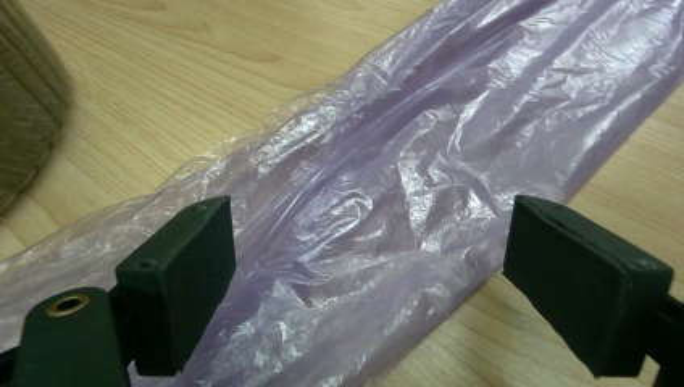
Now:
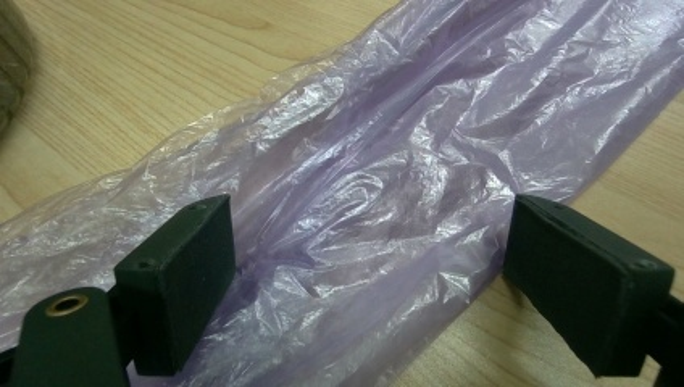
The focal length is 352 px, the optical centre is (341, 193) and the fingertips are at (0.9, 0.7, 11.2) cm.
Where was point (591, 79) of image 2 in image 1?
[568, 104]
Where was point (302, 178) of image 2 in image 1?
[299, 196]
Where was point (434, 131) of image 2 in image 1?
[421, 154]
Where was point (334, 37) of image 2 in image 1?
[337, 67]
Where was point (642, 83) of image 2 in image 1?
[615, 107]
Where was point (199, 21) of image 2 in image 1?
[214, 56]
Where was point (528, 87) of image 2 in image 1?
[508, 113]
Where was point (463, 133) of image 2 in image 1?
[448, 155]
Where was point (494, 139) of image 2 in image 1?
[476, 161]
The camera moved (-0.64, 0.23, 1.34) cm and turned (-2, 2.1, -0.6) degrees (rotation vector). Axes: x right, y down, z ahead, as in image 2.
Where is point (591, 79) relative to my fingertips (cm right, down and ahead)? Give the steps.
Same point in image 1: (568, 104)
Lens distortion: small
Without the rotation = (568, 104) rotated by (2, -2.1, 0.6) degrees = (553, 95)
Parallax in x = 553 - 591 = -38 px
Pixels from centre = 553 - 341 = 212 px
Depth = (focal length × move right - pixels from centre × move ahead) / parallax = (352 × (-0.64) - 212 × 1.34) / (-38) = (-225.28 - 284.08) / (-38) = -509.36 / (-38) = 13.4 cm
Right of the camera = (x - centre x) × depth / focal length = (591 - 341) × 13.4 / 352 = 9.5 cm
Down from the camera = (y - centre y) × depth / focal length = (79 - 193) × 13.4 / 352 = -4.3 cm
Offset = (right, down, depth) - fingertips = (9.5, -4.3, 13.4) - (0.9, 0.7, 11.2) = (8.6, -5.0, 2.2) cm
Is that point where the fingertips would close? no
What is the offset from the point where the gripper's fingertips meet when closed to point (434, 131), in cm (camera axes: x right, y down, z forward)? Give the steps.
Same point in image 1: (421, 154)
Lens distortion: small
Without the rotation = (421, 154) rotated by (2, -2.1, 0.6) degrees = (408, 143)
Parallax in x = 408 - 434 = -26 px
Pixels from centre = 408 - 341 = 67 px
Depth = (focal length × move right - pixels from centre × move ahead) / parallax = (352 × (-0.64) - 67 × 1.34) / (-26) = (-225.28 - 89.78) / (-26) = -315.06 / (-26) = 12.1 cm
Right of the camera = (x - centre x) × depth / focal length = (434 - 341) × 12.1 / 352 = 3.2 cm
Down from the camera = (y - centre y) × depth / focal length = (131 - 193) × 12.1 / 352 = -2.1 cm
Offset = (right, down, depth) - fingertips = (3.2, -2.1, 12.1) - (0.9, 0.7, 11.2) = (2.3, -2.8, 0.9) cm
Is that point where the fingertips would close? no
